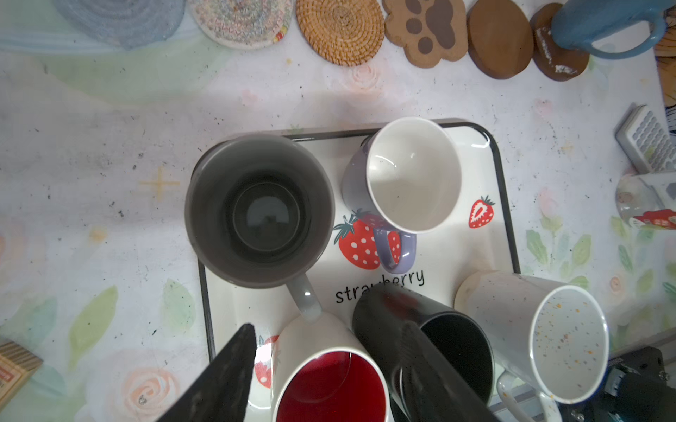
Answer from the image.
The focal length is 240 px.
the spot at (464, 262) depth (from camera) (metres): 0.292
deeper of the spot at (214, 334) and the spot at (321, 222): spot at (214, 334)
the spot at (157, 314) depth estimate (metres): 0.216
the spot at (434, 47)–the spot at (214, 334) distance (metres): 0.396
